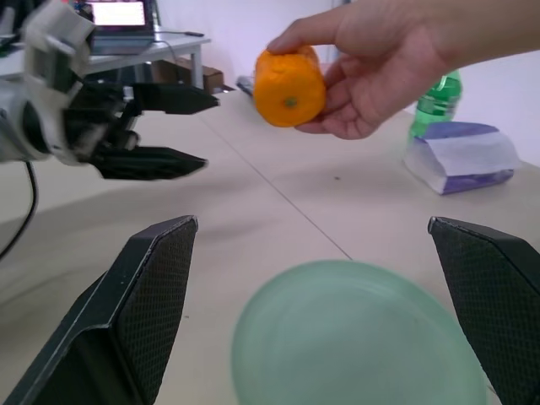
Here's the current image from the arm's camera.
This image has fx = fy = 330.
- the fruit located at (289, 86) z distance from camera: 25.8 cm
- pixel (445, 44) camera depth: 19.8 cm
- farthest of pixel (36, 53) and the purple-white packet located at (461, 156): the purple-white packet located at (461, 156)
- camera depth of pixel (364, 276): 34.5 cm
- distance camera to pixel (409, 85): 22.3 cm
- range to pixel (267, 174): 52.5 cm
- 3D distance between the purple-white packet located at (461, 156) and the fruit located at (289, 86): 34.5 cm
